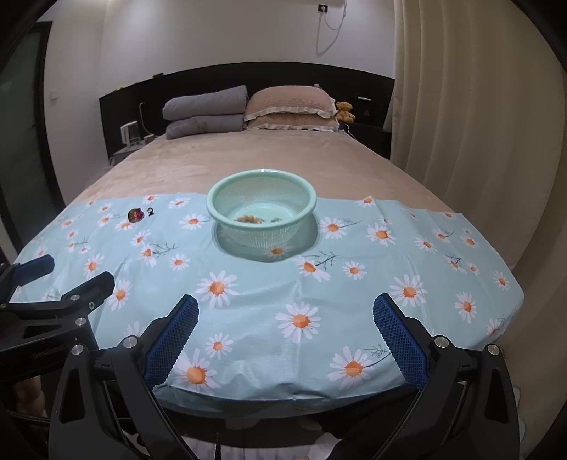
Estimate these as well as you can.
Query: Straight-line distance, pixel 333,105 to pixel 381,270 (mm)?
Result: approx 1516 mm
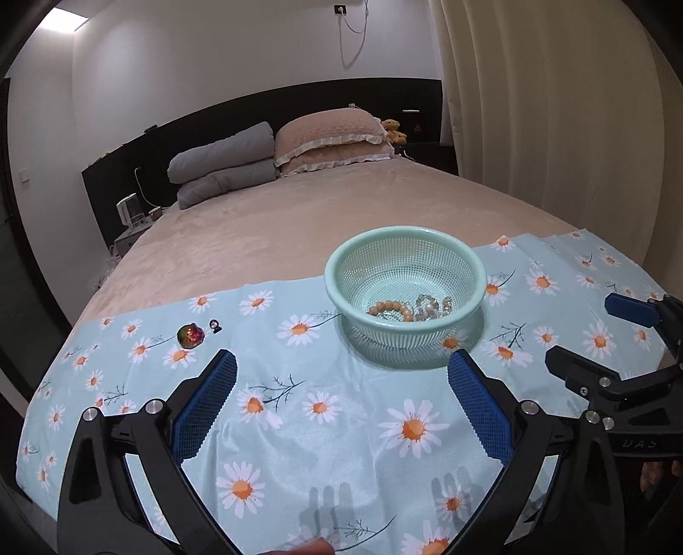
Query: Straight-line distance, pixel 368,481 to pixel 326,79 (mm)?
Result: approx 2073 mm
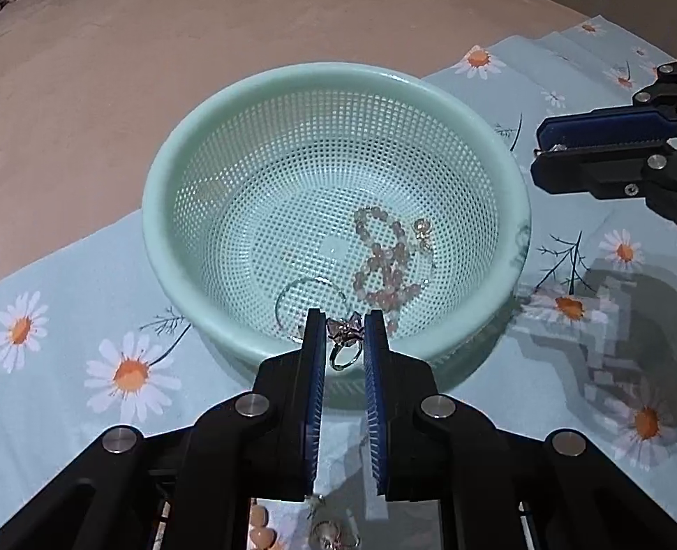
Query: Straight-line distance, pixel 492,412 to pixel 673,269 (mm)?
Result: approx 197 mm
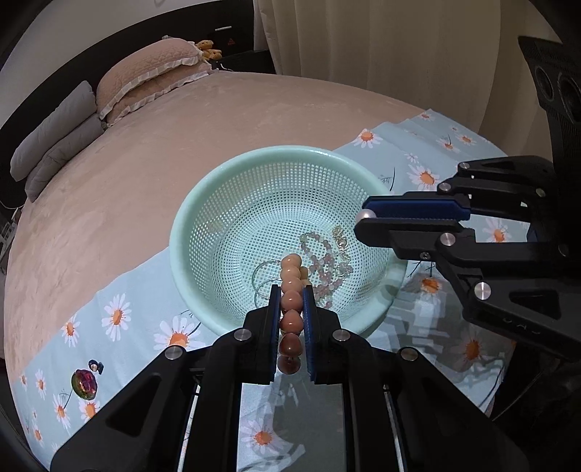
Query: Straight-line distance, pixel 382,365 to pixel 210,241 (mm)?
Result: approx 209 mm
